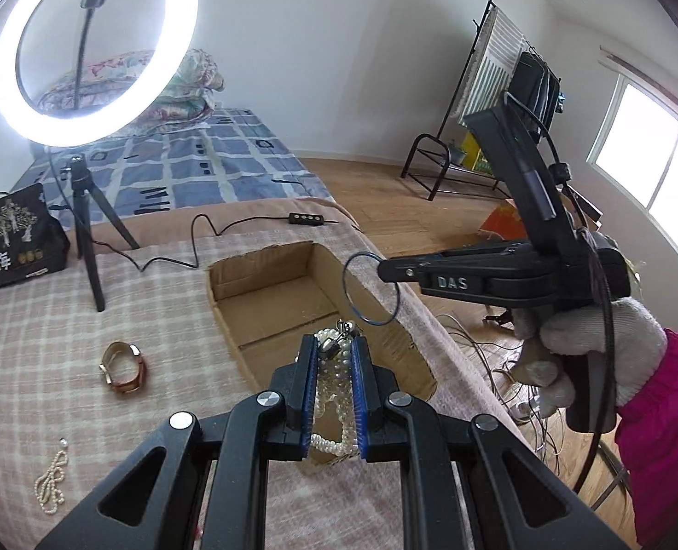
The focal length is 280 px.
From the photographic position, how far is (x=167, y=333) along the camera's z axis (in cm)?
29.5

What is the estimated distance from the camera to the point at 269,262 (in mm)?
375

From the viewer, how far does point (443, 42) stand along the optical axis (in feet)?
4.577

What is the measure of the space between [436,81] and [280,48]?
116.7 cm

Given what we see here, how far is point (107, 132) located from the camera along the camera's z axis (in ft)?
0.661

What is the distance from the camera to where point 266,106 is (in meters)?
1.351

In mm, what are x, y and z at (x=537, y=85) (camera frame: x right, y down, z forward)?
(1450, -1361, 1309)

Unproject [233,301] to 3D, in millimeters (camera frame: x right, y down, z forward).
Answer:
(-139, 36, 355)

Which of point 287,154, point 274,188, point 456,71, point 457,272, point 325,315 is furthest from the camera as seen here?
point 456,71

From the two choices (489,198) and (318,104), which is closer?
(318,104)

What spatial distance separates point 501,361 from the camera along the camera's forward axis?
2.835ft

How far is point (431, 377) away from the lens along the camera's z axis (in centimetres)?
28.3

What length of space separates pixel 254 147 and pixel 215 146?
0.137 m

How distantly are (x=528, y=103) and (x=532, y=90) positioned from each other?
0.395ft

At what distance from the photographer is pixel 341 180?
1580mm

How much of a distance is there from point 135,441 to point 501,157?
1.202 ft

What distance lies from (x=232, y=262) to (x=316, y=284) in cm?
13.2

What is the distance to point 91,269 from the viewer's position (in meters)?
0.266

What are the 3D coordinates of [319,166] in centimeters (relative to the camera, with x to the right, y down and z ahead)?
(-11.9, -66.7, 165.4)

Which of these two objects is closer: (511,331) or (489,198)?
(511,331)

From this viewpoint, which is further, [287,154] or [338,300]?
[287,154]

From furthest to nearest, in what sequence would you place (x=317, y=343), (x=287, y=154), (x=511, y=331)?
(x=511, y=331)
(x=287, y=154)
(x=317, y=343)

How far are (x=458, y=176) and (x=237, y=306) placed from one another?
97.75 inches
